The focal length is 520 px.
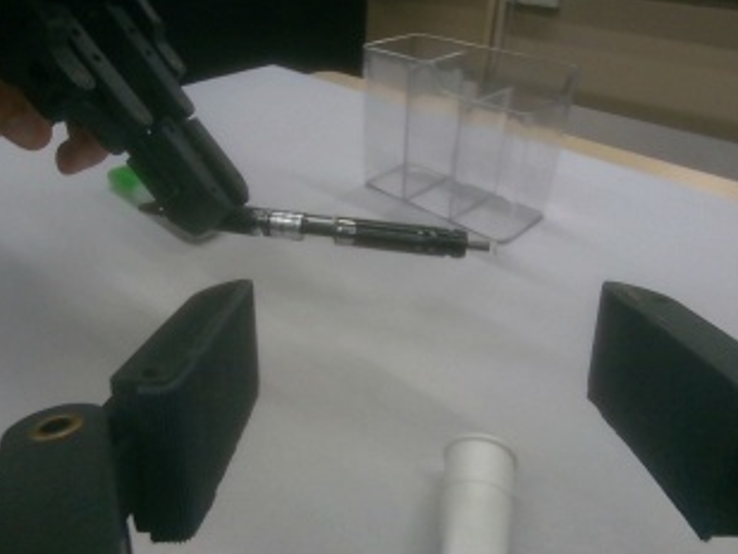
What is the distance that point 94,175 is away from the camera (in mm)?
409

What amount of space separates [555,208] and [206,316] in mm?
341

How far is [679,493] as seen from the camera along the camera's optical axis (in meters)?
0.08

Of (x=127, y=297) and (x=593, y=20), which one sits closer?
(x=127, y=297)

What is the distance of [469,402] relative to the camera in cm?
22.9

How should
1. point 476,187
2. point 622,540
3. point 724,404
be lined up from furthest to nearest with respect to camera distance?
point 476,187
point 622,540
point 724,404

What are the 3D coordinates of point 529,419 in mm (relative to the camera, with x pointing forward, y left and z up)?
(222, -69, -61)

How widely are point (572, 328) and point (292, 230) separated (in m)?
0.16

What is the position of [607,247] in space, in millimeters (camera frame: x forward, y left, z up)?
(335, -156, 20)

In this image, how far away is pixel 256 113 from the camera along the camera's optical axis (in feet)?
1.75

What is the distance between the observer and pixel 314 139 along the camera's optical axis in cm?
47.6

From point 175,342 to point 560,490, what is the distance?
0.17 m

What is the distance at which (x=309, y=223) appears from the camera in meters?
0.21

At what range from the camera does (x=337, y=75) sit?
0.73 m

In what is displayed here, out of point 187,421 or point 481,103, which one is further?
point 481,103

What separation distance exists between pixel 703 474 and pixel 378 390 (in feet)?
0.56

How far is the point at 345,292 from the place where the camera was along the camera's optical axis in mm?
293

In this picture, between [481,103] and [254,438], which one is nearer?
[254,438]

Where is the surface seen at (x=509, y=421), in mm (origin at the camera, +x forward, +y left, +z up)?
(221, -60, -62)

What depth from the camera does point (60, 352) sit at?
252mm

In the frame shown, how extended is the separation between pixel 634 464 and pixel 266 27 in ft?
4.56

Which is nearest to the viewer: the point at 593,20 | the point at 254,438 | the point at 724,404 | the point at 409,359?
the point at 724,404

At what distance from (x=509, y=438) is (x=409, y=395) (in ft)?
0.15
